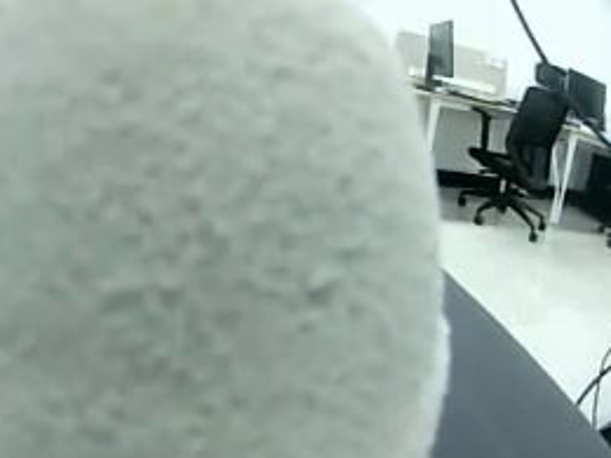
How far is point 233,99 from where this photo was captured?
0.04 m

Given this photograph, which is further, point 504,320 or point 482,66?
point 482,66

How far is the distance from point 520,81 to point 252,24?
4442 millimetres

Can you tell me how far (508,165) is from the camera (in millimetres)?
2957

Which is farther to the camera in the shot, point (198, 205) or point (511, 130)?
point (511, 130)

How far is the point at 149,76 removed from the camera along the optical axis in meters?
0.04

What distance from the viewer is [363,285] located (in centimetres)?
4.9

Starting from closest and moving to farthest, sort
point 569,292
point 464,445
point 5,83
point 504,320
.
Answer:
point 5,83 < point 464,445 < point 504,320 < point 569,292

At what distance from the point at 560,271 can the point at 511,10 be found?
225.0 cm

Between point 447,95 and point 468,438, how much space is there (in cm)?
323.8

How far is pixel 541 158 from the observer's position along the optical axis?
9.432 ft

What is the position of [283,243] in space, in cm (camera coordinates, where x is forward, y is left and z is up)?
(4.5, 0.2, -0.1)

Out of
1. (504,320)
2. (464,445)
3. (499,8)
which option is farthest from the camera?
(499,8)

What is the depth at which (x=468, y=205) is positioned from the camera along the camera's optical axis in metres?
3.48

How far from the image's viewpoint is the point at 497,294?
85.67 inches

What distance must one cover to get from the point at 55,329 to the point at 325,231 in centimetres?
2.6

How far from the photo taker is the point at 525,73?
12.598ft

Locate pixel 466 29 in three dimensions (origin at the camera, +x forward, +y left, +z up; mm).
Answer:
(3557, -1357, 1575)

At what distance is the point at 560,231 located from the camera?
341.6 centimetres

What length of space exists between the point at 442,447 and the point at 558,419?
0.07m

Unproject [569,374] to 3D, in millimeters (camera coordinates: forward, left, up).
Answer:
(1659, -1056, -469)

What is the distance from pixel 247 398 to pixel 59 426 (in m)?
0.02
